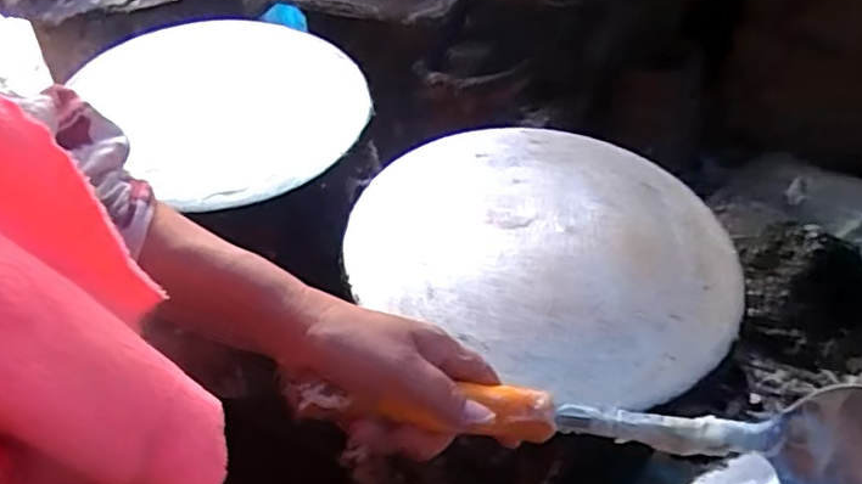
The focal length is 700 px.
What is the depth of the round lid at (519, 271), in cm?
70.0
